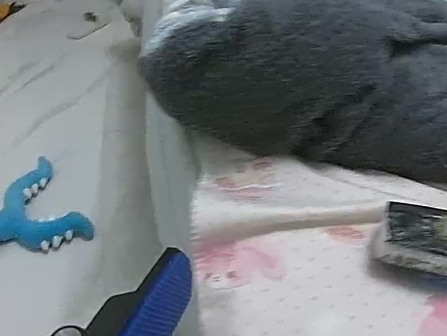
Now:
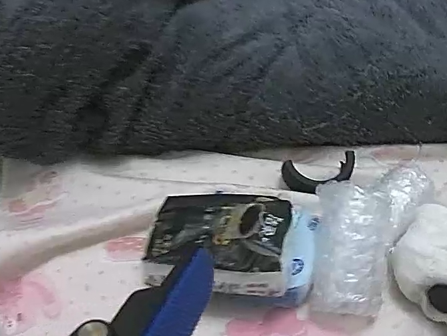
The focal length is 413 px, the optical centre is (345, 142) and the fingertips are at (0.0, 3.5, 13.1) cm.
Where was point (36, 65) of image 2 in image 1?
[296, 76]
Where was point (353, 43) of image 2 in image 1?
out of view
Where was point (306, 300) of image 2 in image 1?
out of view
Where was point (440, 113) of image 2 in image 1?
out of view
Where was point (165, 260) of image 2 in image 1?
[402, 244]
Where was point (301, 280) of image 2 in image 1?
out of view
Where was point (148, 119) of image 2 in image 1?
[360, 140]
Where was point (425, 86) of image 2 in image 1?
out of view
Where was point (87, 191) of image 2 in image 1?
[305, 184]
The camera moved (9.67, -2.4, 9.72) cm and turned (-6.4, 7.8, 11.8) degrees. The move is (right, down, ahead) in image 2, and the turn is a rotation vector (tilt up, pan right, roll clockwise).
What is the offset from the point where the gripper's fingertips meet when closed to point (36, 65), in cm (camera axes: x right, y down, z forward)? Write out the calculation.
In image 1: (296, 76)
Lens distortion: too large to triangulate
Depth by eye ≈ 19.7 cm
Right of the camera ≈ -18.9 cm
Down from the camera ≈ -4.7 cm
From the fingertips = (right, down, depth) - fingertips = (-18.9, -4.7, 19.7) - (0.0, 3.5, 13.1) = (-18.9, -8.2, 6.6) cm
If I closed now, would that point be between the fingertips? no
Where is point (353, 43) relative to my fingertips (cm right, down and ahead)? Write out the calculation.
In image 1: out of view, so can't triangulate
Depth by eye ≈ 30.1 cm
Right of the camera = (x - centre x) × depth / focal length = (353 - 345) × 30.1 / 413 = 0.6 cm
Down from the camera = (y - centre y) × depth / focal length = (43 - 142) × 30.1 / 413 = -7.2 cm
From the fingertips = (right, down, depth) - fingertips = (0.6, -7.2, 30.1) - (0.0, 3.5, 13.1) = (0.6, -10.7, 17.0) cm
If I closed now, would that point be between the fingertips? no
